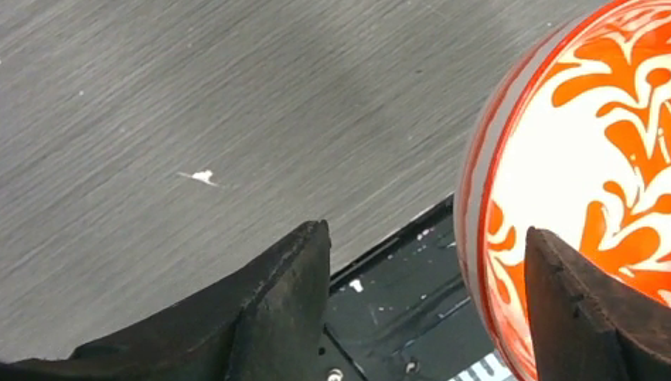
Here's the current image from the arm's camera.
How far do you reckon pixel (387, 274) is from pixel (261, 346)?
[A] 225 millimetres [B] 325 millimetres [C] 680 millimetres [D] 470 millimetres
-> [B]
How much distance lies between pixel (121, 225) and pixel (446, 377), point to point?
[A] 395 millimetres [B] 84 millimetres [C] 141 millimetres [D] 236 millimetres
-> [D]
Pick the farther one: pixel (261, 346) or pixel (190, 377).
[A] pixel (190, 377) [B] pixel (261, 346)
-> [B]
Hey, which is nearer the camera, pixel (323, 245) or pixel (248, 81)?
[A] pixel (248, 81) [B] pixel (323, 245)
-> [B]
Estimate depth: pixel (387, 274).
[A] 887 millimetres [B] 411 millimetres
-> [B]
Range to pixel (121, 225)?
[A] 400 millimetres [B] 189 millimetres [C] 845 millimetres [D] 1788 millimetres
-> [A]
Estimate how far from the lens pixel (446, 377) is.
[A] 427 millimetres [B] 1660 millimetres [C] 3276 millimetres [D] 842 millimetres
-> [A]
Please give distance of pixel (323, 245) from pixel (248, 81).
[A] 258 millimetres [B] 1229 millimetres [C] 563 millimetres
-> [A]
